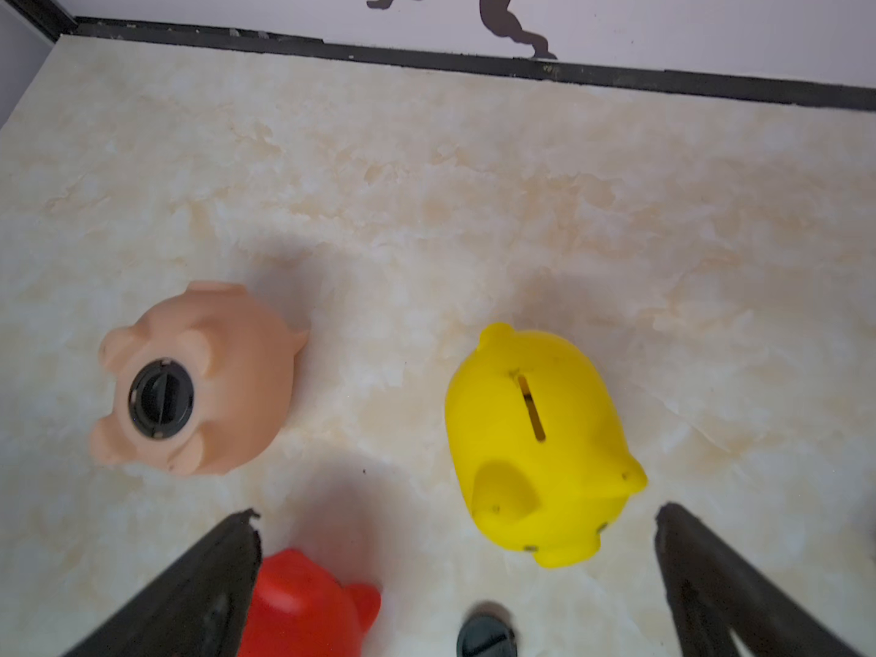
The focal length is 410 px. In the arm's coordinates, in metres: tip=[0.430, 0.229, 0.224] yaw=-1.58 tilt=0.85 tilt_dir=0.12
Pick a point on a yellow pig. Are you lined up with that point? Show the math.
Yellow pig: at (549, 472)
Spot straight below the gripper: (490, 506)
Offset right in the image ~ 0.029 m
Offset up in the image ~ 0.014 m
Image right, in the arm's axes = (cos(yaw), sin(yaw)) = (cos(-1.58), sin(-1.58)) = (-0.009, -1.000)
Image up, in the arm's axes = (-sin(yaw), cos(yaw)) = (1.000, -0.009)
Move = offset right * image right + offset up * image up = 0.029 * (-0.009, -1.000) + 0.014 * (1.000, -0.009) = (0.014, -0.029) m
Goal = tip + move = (0.430, 0.229) + (0.014, -0.029) = (0.444, 0.200) m
Distance to move = sqrt(0.014**2 + (-0.029)**2) = 0.032 m
Lined up (within 0.02 m)? 0.032 >= 0.02, so no
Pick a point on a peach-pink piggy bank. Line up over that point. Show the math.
Peach-pink piggy bank: at (202, 365)
Spot straight below the gripper: (490, 506)
Offset right in the image ~ -0.163 m
Offset up in the image ~ 0.067 m
Image right, in the arm's axes = (cos(yaw), sin(yaw)) = (cos(-1.58), sin(-1.58)) = (-0.009, -1.000)
Image up, in the arm's axes = (-sin(yaw), cos(yaw)) = (1.000, -0.009)
Move = offset right * image right + offset up * image up = -0.163 * (-0.009, -1.000) + 0.067 * (1.000, -0.009) = (0.068, 0.162) m
Goal = tip + move = (0.430, 0.229) + (0.068, 0.162) = (0.498, 0.391) m
Distance to move = sqrt(0.068**2 + 0.162**2) = 0.176 m
Lined up already (within 0.02 m)? 0.176 >= 0.02, so no
